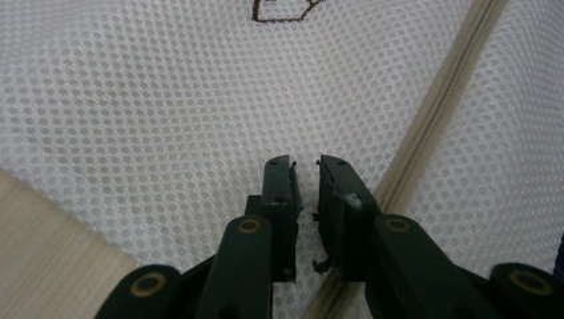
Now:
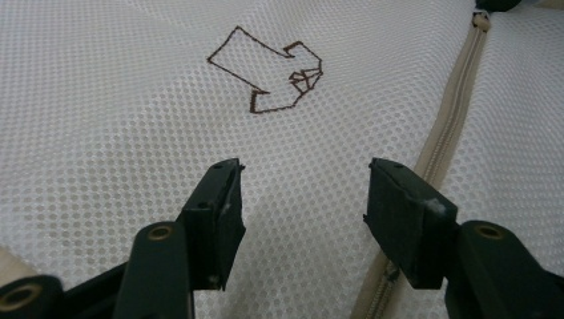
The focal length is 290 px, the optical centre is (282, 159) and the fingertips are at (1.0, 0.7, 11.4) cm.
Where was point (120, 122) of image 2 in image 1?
[100, 17]
